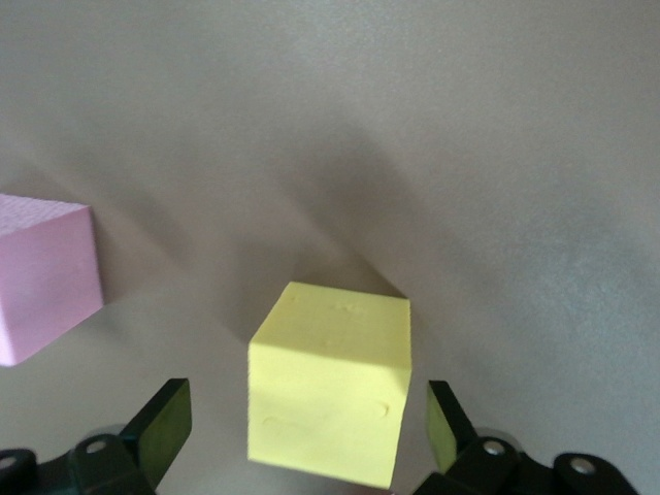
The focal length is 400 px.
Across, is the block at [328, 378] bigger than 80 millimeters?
No

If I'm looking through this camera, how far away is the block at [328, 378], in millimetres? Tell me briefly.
I'd estimate 153 millimeters.

